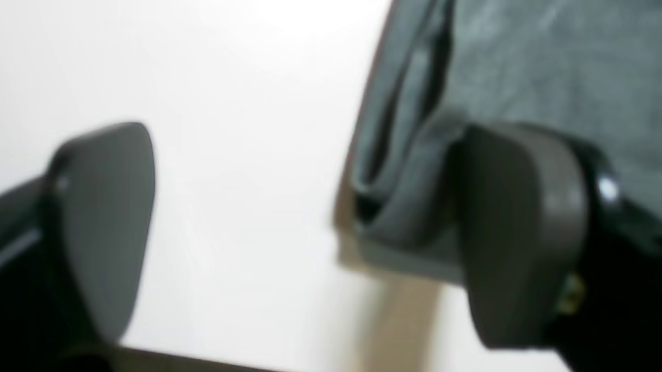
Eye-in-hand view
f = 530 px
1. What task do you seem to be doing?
Handling or folding a cloth
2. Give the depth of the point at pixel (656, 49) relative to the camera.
roughly 127 mm
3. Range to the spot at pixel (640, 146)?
roughly 130 mm
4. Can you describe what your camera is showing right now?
A dark grey-green piece of fabric lies folded on a white surface, with two dark gripper fingers blurred in the foreground.
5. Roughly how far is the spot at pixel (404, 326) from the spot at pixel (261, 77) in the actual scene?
roughly 66 mm
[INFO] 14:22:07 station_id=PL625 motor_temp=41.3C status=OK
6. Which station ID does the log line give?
The station ID in the log line is PL625.
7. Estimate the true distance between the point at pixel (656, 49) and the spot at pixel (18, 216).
roughly 136 mm
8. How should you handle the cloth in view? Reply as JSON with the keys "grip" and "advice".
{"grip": "gentle pinch on the edge", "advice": "Close the fingers on a fold or edge of the fabric, lift slowly, and avoid dragging it so it doesn't bunch up."}
